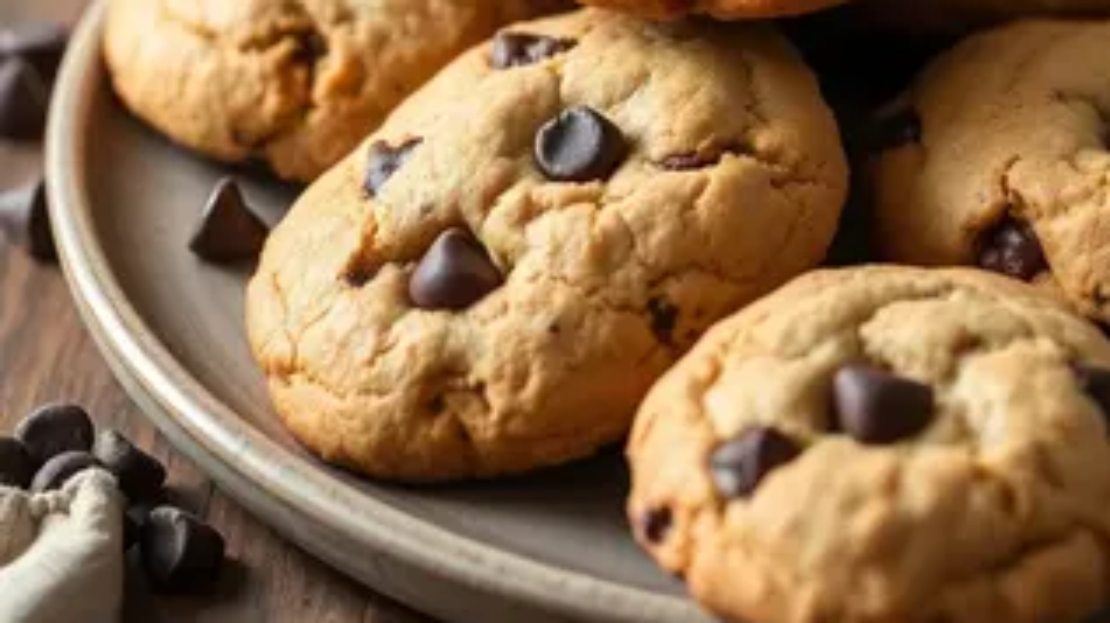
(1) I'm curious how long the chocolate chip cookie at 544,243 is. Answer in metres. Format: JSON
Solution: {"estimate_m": 0.074}
